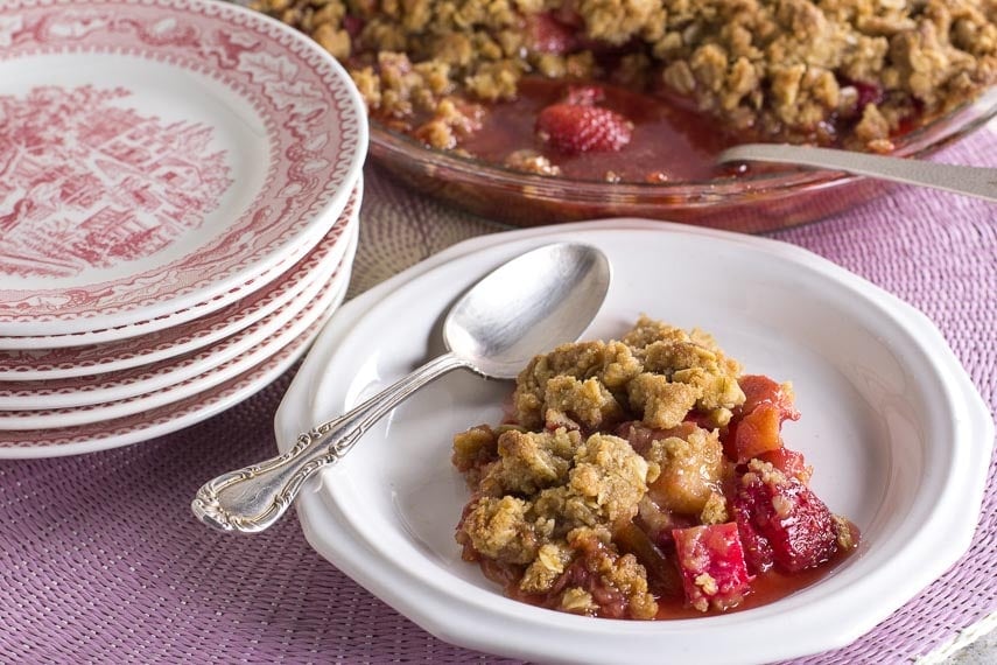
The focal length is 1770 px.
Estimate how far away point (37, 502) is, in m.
0.496
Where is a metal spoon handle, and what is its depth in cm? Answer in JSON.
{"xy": [302, 459], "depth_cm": 46.2}
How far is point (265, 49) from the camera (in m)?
0.570
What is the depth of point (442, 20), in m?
0.637
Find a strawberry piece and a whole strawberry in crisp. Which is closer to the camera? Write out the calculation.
Strawberry piece: at (781, 522), depth ≈ 44.7 cm
Whole strawberry in crisp: at (582, 125), depth ≈ 61.0 cm
Comparison: 44.7 < 61.0
Closer: strawberry piece
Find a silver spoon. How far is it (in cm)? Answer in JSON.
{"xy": [471, 341], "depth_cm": 51.6}
